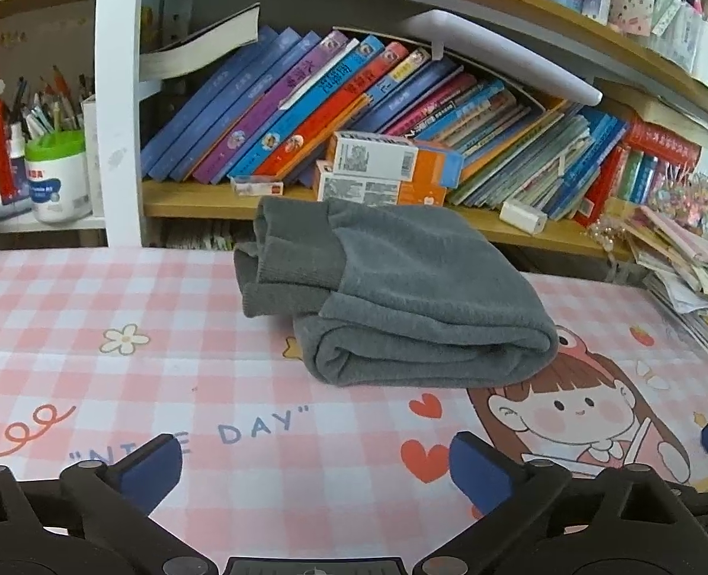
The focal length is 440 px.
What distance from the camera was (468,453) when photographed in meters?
0.124

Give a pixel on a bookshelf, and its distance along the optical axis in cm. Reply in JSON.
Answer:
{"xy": [375, 100], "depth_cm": 47.6}

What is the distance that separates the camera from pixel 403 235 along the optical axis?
1.138ft

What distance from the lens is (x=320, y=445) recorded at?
25.4 cm

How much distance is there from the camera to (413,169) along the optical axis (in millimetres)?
466

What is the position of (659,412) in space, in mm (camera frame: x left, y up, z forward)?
(-291, -108, 332)

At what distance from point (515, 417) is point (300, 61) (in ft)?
1.353

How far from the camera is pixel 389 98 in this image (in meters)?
0.479

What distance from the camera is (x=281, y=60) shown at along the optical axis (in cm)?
43.7

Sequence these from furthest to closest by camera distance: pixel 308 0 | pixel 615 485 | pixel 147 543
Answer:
pixel 308 0, pixel 615 485, pixel 147 543

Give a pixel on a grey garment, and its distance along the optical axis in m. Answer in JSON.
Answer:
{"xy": [399, 301], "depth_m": 0.278}

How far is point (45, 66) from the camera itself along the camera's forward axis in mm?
499

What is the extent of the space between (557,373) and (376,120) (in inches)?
13.15

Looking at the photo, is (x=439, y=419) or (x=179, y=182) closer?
(x=439, y=419)

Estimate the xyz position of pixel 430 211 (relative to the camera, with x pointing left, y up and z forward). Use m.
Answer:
(-0.071, 0.071, 0.399)

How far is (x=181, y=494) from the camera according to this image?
0.672ft

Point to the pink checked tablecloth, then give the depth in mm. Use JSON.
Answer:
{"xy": [19, 337], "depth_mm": 277}

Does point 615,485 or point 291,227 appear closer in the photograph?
point 615,485

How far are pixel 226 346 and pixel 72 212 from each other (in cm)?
30.0

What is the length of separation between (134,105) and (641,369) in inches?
22.10
